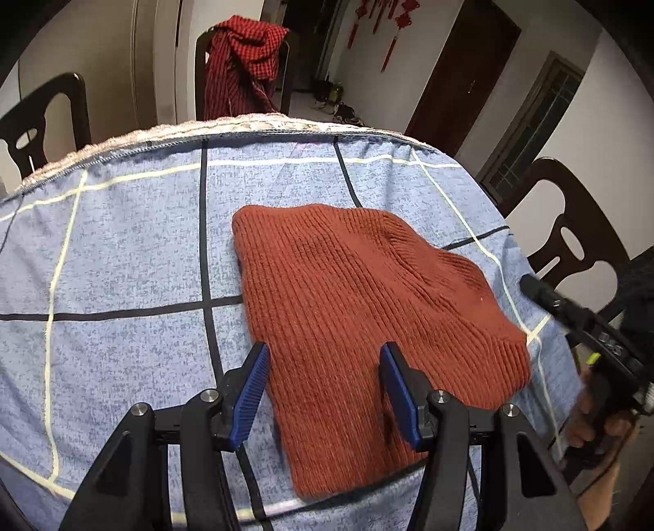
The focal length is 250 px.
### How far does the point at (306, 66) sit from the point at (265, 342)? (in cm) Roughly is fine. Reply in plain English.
The vector from the point at (265, 342) to the point at (306, 66) has a length of 349 centimeters.

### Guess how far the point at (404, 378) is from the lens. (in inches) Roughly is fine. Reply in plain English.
The range from the camera to the point at (404, 378) is 4 inches.

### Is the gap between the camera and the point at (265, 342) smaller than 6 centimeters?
no

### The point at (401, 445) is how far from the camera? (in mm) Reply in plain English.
The range from the camera to the point at (401, 445) is 104 millimeters.

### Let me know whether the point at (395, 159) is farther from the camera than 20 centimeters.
yes

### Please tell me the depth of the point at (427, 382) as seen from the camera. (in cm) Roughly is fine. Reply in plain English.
From where the picture was taken, the point at (427, 382) is about 9 centimeters away.

